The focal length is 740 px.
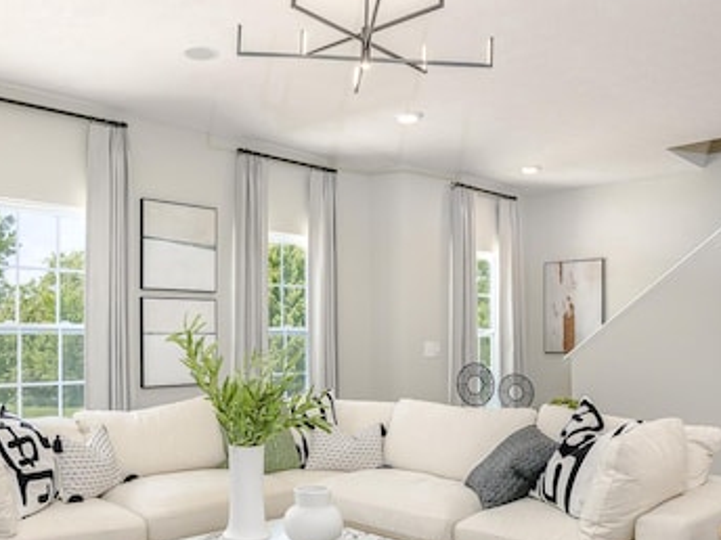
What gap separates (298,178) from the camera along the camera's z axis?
6.08 m

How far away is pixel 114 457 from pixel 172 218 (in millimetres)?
1938

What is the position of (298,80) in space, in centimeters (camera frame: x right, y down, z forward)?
(-37, -112, 443)

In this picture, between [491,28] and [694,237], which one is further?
[694,237]

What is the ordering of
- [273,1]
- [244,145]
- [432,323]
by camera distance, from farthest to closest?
[432,323] > [244,145] > [273,1]

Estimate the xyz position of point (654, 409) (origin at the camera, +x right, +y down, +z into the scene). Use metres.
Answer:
(2.19, 1.05, 5.77)

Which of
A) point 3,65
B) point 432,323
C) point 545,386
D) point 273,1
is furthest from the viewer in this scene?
point 545,386

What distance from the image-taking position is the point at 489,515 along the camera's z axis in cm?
335

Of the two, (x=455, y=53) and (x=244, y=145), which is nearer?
(x=455, y=53)

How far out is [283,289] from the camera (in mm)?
6005

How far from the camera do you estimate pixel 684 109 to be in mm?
5142

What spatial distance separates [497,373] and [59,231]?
4784 millimetres

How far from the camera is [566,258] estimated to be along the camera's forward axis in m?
8.07

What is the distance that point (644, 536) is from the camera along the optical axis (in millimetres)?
2815

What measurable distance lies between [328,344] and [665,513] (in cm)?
350

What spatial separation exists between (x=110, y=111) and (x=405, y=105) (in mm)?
1936

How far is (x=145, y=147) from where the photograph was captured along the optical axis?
16.4 feet

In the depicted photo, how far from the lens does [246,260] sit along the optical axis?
5.48m

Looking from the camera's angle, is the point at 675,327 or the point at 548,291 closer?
the point at 675,327

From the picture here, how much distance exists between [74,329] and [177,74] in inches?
68.2

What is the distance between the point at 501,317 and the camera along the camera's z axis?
25.8 feet

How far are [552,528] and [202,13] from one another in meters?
2.73

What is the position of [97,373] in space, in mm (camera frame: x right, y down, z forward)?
(-1657, 651, 4526)
